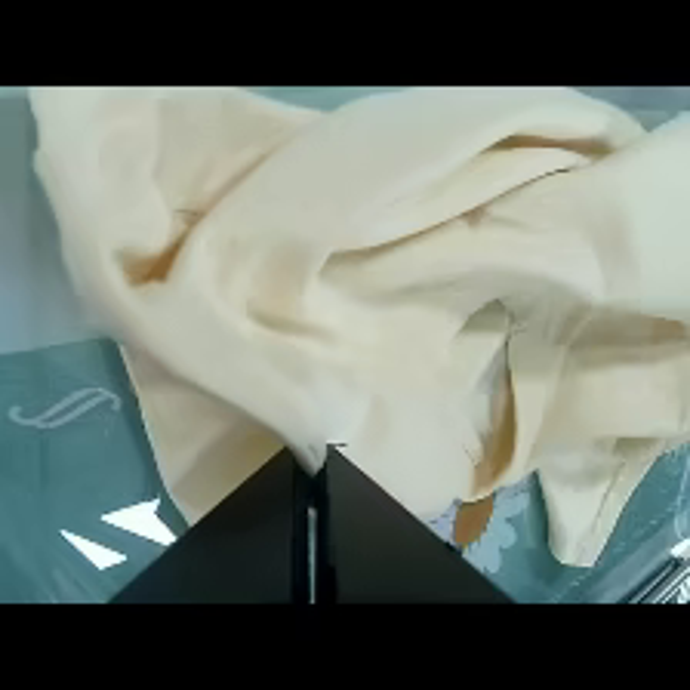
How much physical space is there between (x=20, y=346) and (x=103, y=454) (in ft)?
0.142

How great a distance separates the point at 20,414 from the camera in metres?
0.191

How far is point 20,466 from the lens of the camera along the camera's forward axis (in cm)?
19.5

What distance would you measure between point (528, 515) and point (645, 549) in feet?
0.857

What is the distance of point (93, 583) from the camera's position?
225 mm

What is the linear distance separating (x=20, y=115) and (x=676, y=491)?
624 mm

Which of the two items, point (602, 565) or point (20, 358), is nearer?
point (20, 358)

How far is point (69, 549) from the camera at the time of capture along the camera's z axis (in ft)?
0.704

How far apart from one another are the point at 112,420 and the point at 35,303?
0.043 metres

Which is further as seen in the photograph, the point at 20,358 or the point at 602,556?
the point at 602,556

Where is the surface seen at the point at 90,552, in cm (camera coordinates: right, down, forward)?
(-6.9, 5.9, 22.0)

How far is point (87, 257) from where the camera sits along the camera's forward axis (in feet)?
0.605

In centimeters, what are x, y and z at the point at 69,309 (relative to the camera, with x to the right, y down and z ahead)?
(-6.5, -1.2, 19.2)

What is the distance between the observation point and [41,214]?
0.585 feet

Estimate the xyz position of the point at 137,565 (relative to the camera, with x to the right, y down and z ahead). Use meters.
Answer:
(-0.058, 0.066, 0.234)

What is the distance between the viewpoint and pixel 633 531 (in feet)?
1.931

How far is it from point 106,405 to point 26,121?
79 mm

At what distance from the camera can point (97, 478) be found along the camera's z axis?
214mm

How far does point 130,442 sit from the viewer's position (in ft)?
0.719
